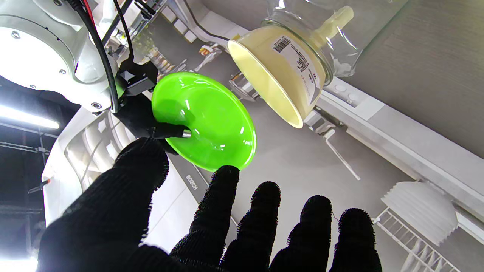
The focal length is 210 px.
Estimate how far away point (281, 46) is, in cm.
18.3
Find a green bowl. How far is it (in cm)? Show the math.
Location: (194, 103)
Edge pixels: (161, 79), (247, 165)
Size in the image = sqrt((247 - 161)**2 + (165 - 79)**2) = 122 px
True size ~ 17.8 cm
Depth = focal length * true size / size in the image = 210 * 17.8 / 122 = 30.6 cm
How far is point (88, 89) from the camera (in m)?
0.26
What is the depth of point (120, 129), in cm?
86.2
